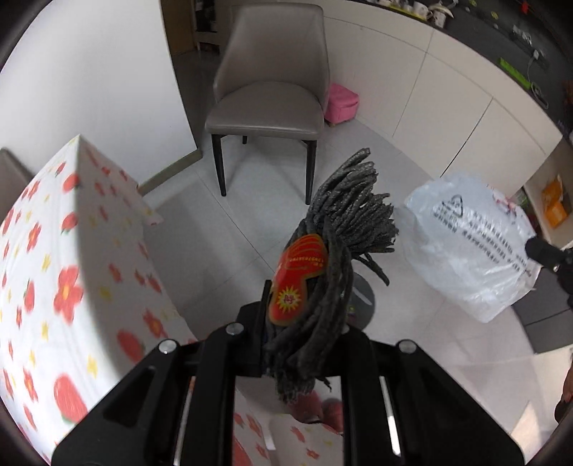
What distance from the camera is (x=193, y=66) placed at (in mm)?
2096

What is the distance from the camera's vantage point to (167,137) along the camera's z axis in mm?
960

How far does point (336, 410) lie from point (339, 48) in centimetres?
201.8

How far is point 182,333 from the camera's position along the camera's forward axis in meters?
0.346

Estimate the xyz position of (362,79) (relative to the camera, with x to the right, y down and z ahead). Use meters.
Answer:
(0.507, -1.031, 1.161)

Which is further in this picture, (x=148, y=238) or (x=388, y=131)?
(x=388, y=131)

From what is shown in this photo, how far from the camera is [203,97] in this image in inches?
63.44

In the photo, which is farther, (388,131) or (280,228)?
(388,131)

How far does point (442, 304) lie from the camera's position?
846 millimetres

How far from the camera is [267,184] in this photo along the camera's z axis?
3.707ft

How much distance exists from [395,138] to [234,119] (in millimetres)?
1118

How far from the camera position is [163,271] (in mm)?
895

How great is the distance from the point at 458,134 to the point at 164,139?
5.365 feet

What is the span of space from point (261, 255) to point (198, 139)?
0.944 metres

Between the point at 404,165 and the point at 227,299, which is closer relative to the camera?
the point at 227,299

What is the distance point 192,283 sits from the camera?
2.884 feet

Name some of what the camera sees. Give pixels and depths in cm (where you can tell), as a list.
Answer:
- white plastic bag (472, 244)
- grey upholstered chair (271, 96): 80.3 cm
- pink stool (341, 102): 119.7 cm

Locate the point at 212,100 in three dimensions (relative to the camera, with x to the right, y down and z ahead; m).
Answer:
(-0.652, -1.131, 1.568)
